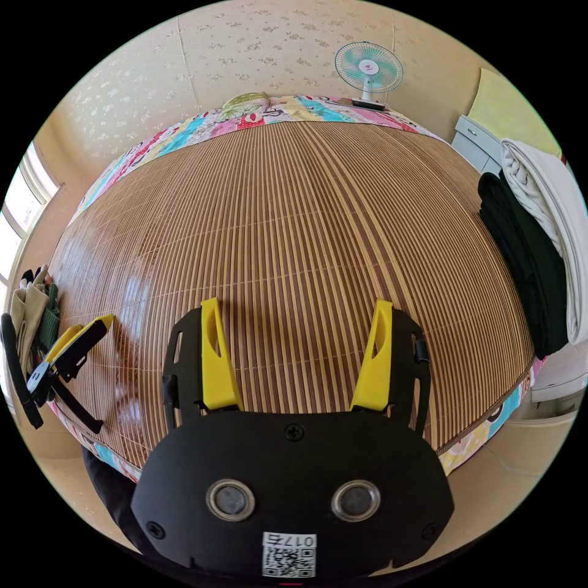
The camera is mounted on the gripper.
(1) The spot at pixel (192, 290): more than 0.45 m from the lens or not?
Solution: no
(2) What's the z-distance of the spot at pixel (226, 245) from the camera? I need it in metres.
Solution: It's roughly 0.223 m from the lens.
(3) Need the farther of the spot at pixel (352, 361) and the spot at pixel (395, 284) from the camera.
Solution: The spot at pixel (395, 284) sits farther back.
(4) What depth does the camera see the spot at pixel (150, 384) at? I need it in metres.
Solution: Depth: 0.155 m.
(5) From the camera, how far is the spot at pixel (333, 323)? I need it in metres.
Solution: I'd estimate 0.180 m.
